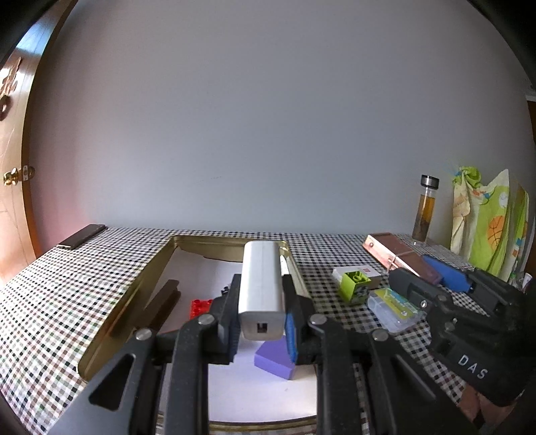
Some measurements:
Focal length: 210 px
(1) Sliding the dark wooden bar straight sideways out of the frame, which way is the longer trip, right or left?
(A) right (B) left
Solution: (A)
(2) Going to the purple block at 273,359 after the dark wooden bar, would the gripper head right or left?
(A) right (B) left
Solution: (A)
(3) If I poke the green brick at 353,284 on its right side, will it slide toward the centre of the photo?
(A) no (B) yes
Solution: (B)
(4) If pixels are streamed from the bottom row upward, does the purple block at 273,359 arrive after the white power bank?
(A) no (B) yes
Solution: (A)
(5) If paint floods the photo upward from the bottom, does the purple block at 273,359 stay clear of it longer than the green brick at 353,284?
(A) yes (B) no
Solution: (B)
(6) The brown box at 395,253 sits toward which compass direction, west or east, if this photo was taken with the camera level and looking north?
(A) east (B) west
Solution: (A)
